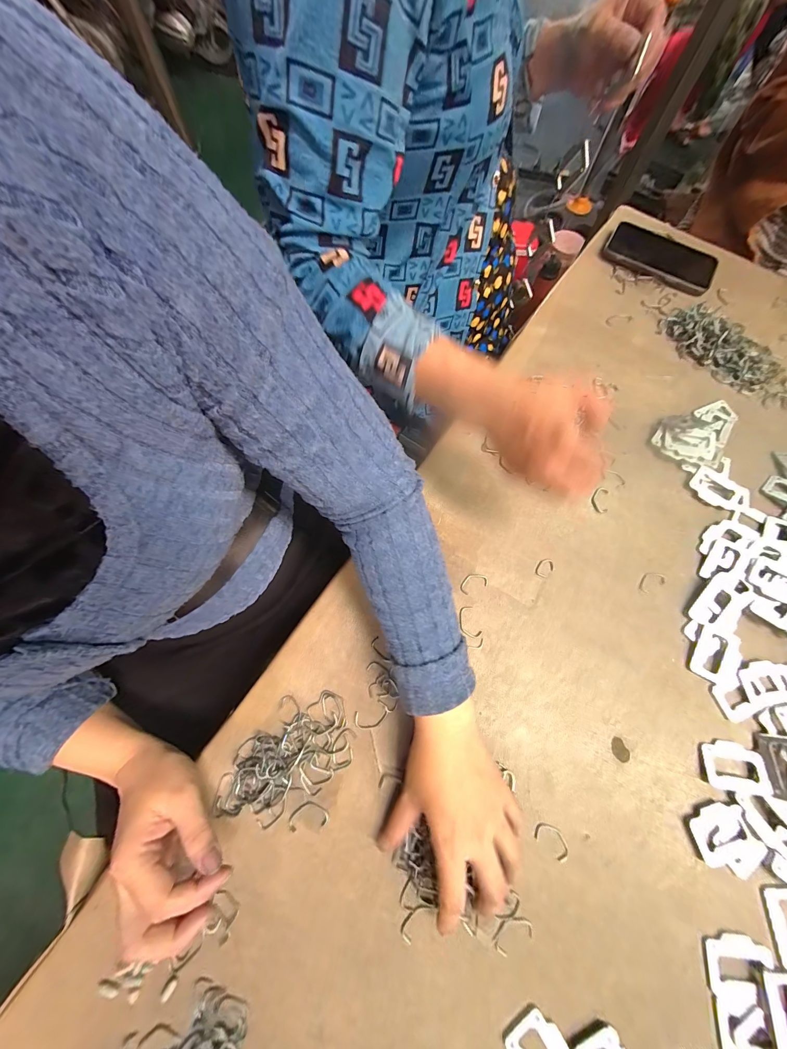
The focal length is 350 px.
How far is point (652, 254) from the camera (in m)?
0.52
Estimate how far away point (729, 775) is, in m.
0.32
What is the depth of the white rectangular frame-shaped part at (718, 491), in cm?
40.7
